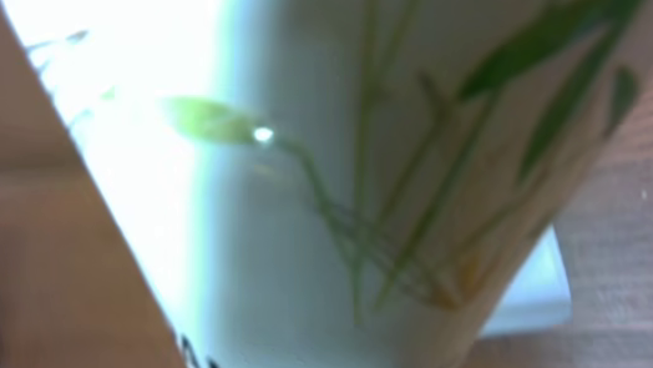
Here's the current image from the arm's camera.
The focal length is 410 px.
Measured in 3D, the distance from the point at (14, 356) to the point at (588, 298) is 19.7 in.
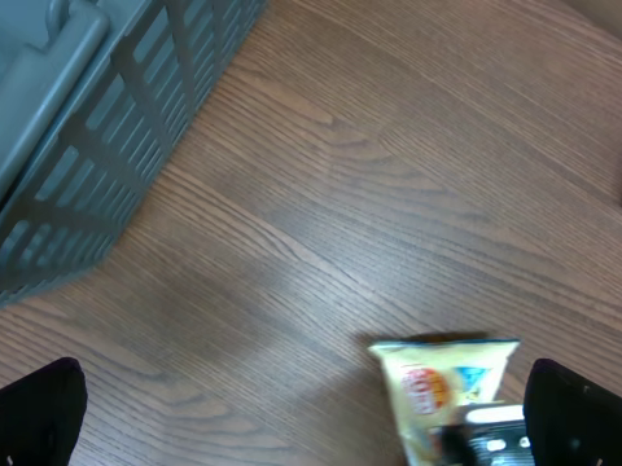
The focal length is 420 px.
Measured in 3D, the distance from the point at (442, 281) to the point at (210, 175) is 9.6 in.
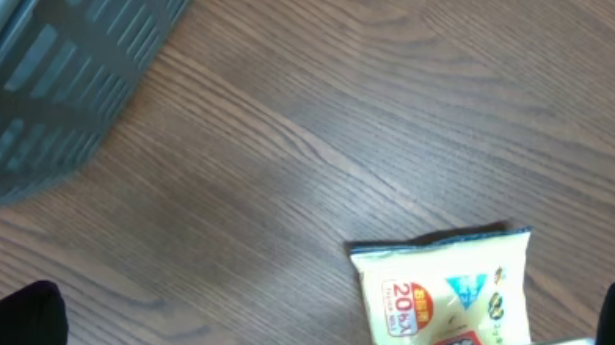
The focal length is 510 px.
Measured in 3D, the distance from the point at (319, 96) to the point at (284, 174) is 2.6 in.
